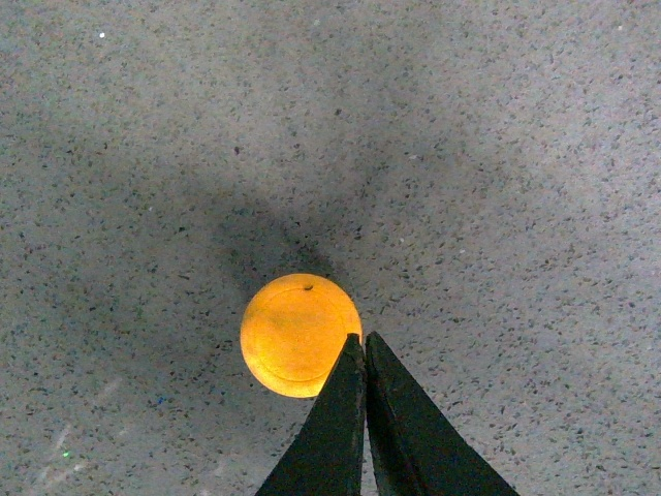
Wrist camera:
Between the spot at pixel (599, 88) and the spot at pixel (348, 444), the one closer to the camera is the spot at pixel (348, 444).
The spot at pixel (471, 169) lies at roughly 21.5 centimetres from the camera.
The range from the camera to the spot at pixel (106, 371) is 20.2 centimetres.
The estimated depth of the spot at pixel (166, 173) from the camera is 22.0 centimetres.
In camera coordinates, the spot at pixel (156, 204) has a depth of 21.7 centimetres.
